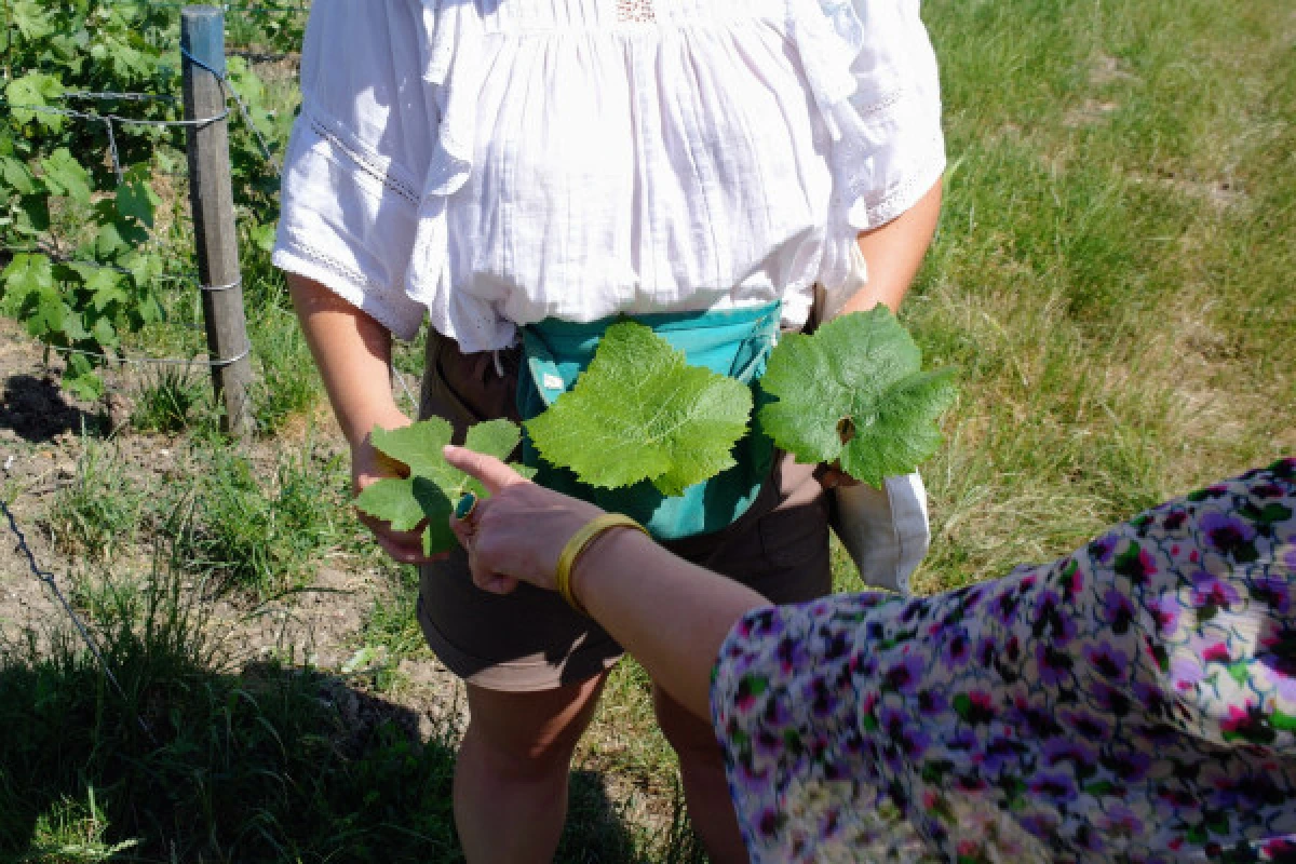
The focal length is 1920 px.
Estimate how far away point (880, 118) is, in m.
1.663
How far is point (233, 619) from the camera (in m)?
2.501
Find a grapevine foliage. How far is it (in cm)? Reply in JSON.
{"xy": [643, 417], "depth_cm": 160.6}
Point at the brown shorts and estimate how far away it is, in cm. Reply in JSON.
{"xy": [543, 617], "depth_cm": 172.1}
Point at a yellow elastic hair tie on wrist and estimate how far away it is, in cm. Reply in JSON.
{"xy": [579, 548], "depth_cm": 142.2}
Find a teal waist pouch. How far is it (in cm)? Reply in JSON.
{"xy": [701, 348], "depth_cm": 163.5}
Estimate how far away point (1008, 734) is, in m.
1.188
